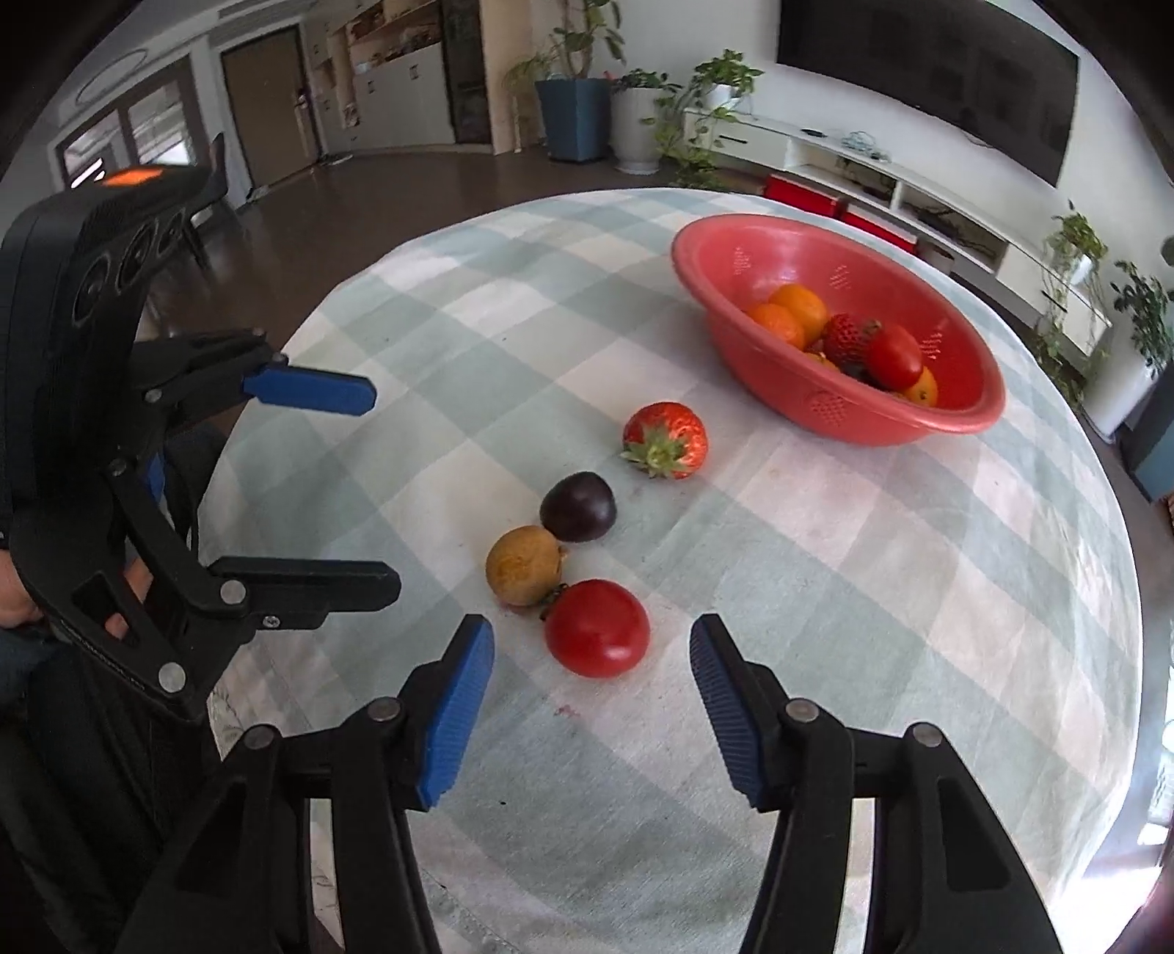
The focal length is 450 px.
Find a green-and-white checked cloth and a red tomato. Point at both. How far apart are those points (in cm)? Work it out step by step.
Green-and-white checked cloth: pixel (955, 584), depth ≈ 15.3 cm
Red tomato: pixel (596, 627), depth ≈ 13.0 cm
Offset across the image ≈ 16.6 cm
Depth offset = 15.3 - 13.0 = 2.3 cm
Distance = √(offset across the image² + depth offset²) = √(16.6² + 2.3²) = 16.8 cm
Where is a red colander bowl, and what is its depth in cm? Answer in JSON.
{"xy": [731, 260], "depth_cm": 23.4}
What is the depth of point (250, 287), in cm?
154.0
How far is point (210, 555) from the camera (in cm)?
16.0
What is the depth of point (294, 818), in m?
0.050
